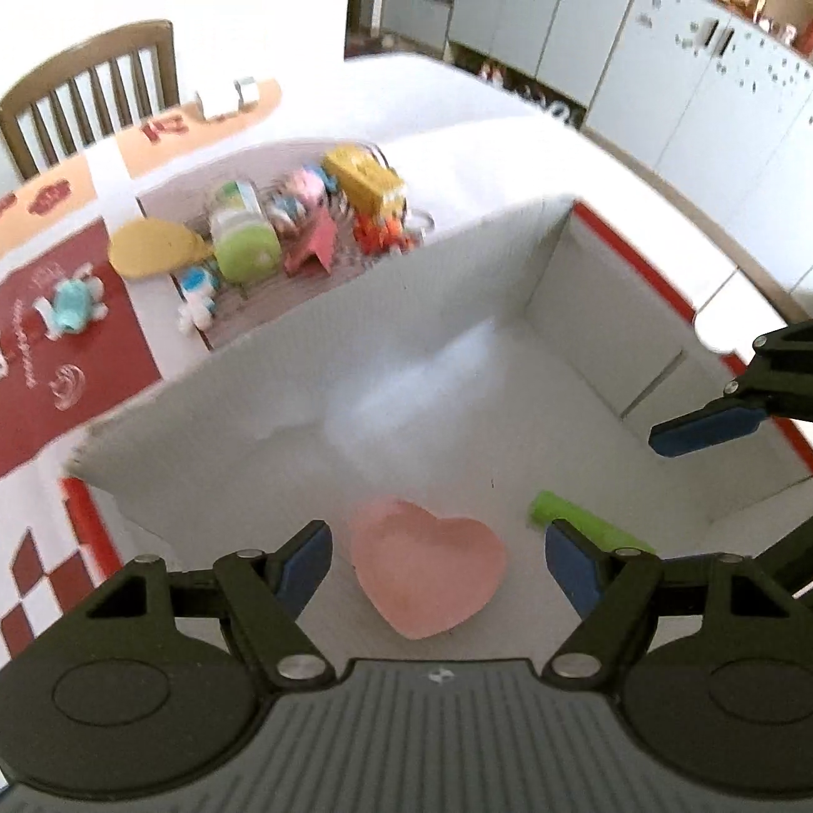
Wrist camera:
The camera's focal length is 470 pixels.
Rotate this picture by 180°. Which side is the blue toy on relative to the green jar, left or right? right
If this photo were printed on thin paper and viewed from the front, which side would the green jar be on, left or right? left
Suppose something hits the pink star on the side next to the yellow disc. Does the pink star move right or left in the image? right
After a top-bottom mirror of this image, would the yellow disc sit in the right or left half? left
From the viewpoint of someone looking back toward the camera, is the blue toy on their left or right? right
